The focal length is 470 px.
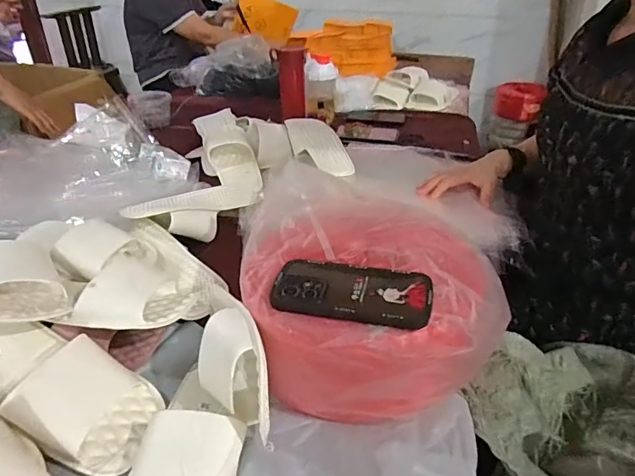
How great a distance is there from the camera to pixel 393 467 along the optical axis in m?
0.454

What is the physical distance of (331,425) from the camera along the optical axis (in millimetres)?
508

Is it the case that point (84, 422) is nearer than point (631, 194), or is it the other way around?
point (84, 422)

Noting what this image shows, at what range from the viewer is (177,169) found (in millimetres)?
982

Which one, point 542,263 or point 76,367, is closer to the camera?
point 76,367

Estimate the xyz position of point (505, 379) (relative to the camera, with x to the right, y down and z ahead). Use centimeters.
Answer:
(22.5, 16.9, 56.3)

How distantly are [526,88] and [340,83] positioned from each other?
1464 mm

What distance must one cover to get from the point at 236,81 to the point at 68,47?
135.3 cm

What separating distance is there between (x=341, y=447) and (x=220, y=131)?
30.78 inches

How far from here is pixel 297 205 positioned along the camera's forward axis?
583 millimetres

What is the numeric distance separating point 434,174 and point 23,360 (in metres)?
0.770

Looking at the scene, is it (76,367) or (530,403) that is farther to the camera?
(530,403)

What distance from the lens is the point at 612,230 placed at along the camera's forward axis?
0.752 m

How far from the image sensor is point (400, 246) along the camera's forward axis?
0.560 meters

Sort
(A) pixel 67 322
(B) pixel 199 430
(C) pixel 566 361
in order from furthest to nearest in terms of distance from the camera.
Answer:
(C) pixel 566 361, (A) pixel 67 322, (B) pixel 199 430

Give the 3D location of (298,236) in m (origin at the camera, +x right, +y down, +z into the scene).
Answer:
(-0.022, -0.001, 0.555)

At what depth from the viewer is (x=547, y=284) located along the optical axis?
82.0cm

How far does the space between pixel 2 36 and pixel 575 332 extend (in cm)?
265.2

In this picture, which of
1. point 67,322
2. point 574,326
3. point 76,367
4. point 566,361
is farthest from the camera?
point 574,326

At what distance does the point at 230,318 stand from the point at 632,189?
62.1 cm

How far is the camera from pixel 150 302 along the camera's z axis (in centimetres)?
58.6

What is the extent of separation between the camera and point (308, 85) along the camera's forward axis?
1.215 m

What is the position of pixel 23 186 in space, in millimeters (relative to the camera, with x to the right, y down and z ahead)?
(-516, -91, 829)
